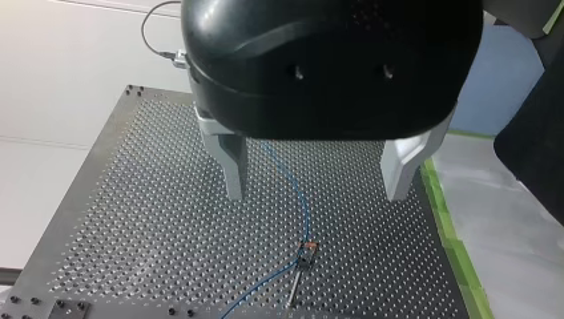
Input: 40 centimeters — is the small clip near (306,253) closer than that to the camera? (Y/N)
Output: N
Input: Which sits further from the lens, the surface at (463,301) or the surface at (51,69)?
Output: surface at (51,69)
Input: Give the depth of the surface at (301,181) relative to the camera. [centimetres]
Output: 94.8
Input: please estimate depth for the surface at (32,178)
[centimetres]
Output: 170.1
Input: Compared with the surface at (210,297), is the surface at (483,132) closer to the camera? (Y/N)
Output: N
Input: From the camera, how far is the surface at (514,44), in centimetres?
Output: 143.3
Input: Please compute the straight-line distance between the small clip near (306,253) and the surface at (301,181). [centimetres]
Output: 34.5
